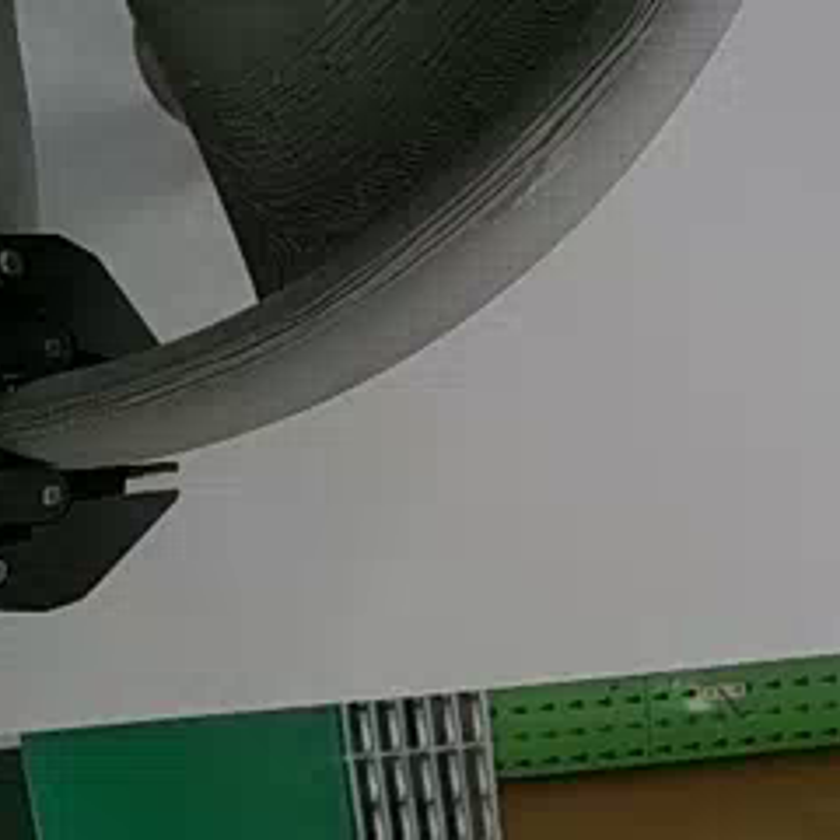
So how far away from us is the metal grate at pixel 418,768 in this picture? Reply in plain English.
The camera is 115.7 cm from the metal grate at pixel 418,768.
